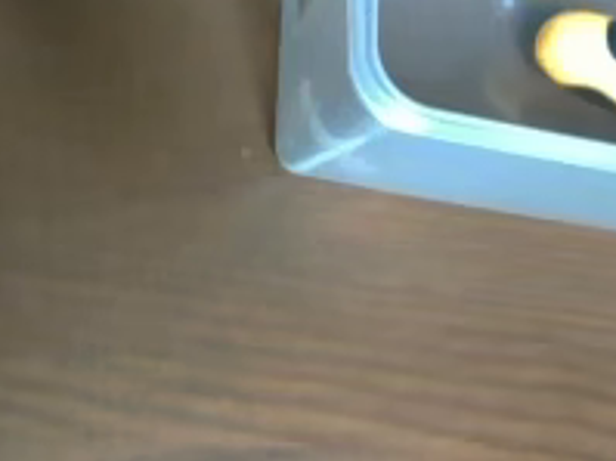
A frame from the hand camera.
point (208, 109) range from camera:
13.8 in
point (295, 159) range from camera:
13.6 in
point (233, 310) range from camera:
13.3 in
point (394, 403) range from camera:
13.9 in
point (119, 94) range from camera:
13.3 in
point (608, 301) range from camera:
15.5 in
